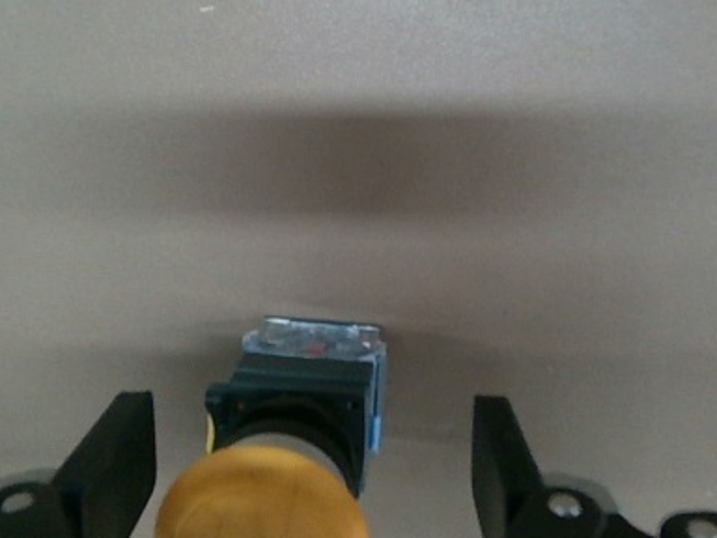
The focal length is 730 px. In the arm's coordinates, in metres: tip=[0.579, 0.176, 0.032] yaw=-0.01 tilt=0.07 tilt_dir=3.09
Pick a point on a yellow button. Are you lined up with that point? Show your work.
Yellow button: pixel (264, 529)
Going straight down, the gripper lands at: (319, 428)
Gap right in the image ≈ -0.004 m
Gap up in the image ≈ 0.002 m
Image right, in the arm's axes = (cos(yaw), sin(yaw)) = (cos(-0.01), sin(-0.01)) = (1.000, -0.010)
Image up, in the arm's axes = (-sin(yaw), cos(yaw)) = (0.010, 1.000)
Move = gap right * image right + gap up * image up = -0.004 * (1.000, -0.010) + 0.002 * (0.010, 1.000) = (-0.004, 0.002) m
New position = tip + move = (0.579, 0.176) + (-0.004, 0.002) = (0.575, 0.178) m
Length of the move = sqrt((-0.004)^2 + 0.002^2) = 0.004 m
Lined up (within 0.02 m)? 0.004 < 0.02, so yes
